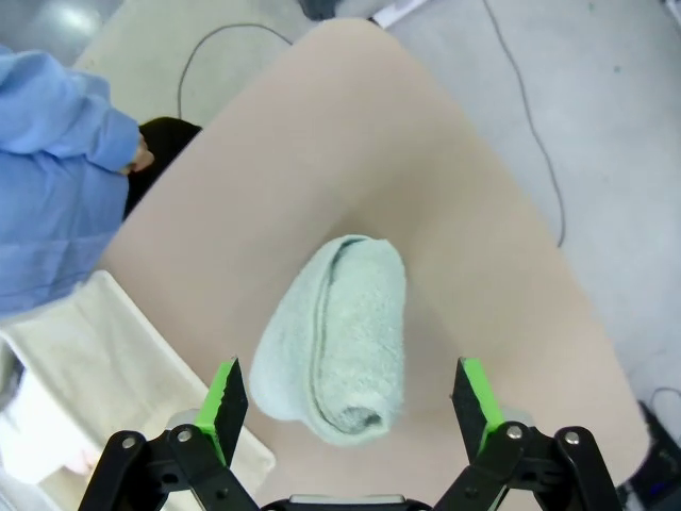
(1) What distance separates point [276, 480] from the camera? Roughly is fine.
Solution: Looks like 39cm.
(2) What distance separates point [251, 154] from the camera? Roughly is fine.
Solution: Looks like 30cm.
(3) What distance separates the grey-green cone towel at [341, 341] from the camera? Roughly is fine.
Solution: Looks like 14cm.
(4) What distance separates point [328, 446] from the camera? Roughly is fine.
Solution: Looks like 37cm.
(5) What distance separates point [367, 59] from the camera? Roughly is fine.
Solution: Looks like 27cm.
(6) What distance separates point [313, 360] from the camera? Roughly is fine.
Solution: Looks like 15cm.
